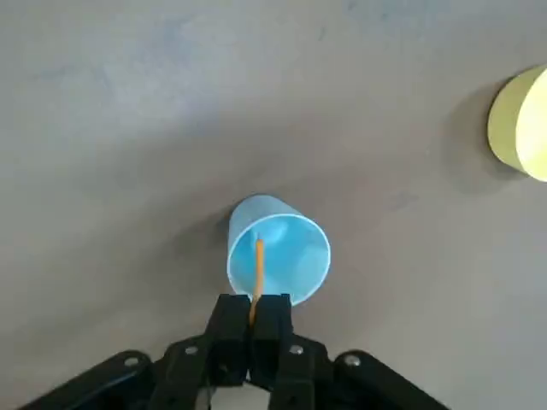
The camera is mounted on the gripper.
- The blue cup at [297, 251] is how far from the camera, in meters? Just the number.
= 0.288
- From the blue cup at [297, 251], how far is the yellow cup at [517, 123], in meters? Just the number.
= 0.232
